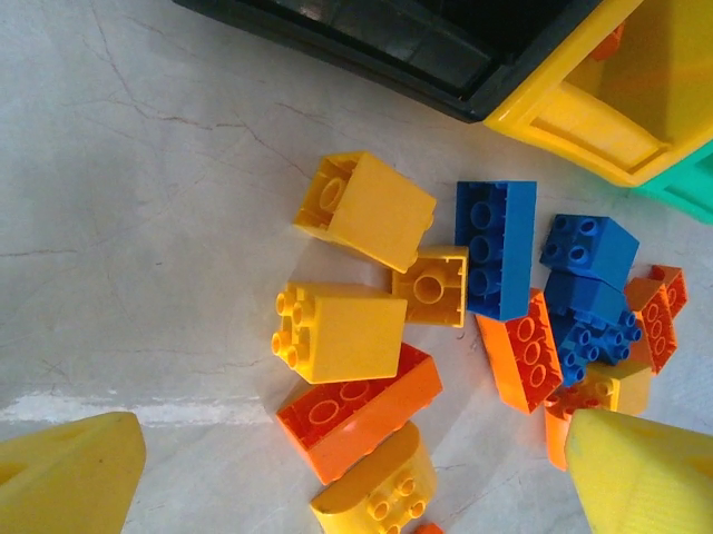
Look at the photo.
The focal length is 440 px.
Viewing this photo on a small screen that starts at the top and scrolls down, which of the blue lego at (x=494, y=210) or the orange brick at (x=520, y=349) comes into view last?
the orange brick

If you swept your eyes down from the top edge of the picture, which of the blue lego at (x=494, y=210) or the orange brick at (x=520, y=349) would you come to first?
the blue lego

